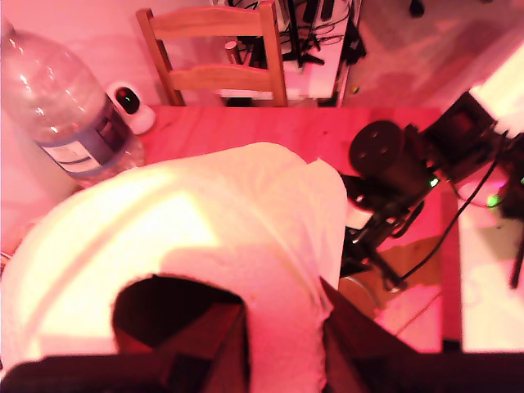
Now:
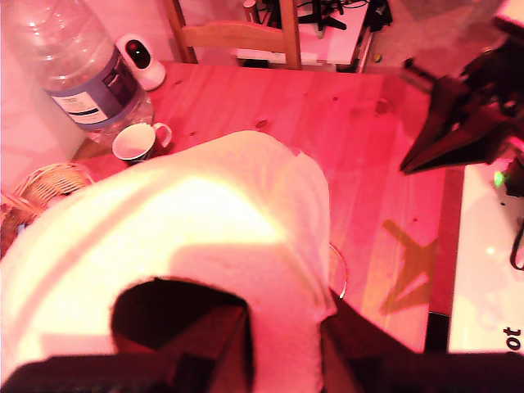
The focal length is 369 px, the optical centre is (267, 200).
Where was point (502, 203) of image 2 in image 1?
[498, 227]
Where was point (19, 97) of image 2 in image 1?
[8, 150]
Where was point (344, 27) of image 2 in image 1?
[322, 63]
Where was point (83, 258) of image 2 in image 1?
moved
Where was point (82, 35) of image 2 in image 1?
[73, 86]
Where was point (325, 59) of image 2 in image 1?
[307, 94]
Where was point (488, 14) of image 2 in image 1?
[455, 43]
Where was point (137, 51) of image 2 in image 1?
[127, 98]
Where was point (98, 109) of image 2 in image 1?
[90, 157]
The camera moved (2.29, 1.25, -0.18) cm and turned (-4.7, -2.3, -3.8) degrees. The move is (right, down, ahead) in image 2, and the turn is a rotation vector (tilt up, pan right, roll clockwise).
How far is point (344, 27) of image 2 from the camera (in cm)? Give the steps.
In image 1: (322, 63)
Lens distortion: small
With the camera's turn undone = (322, 63) rotated by (4.7, 2.3, 3.8) degrees = (350, 31)
Disparity in x = 350 - 344 = 6 px, too small to triangulate
Estimated depth ≈ 139.2 cm
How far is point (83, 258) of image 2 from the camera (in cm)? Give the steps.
In image 1: it moved, so can't triangulate
Estimated depth ≈ 9.3 cm
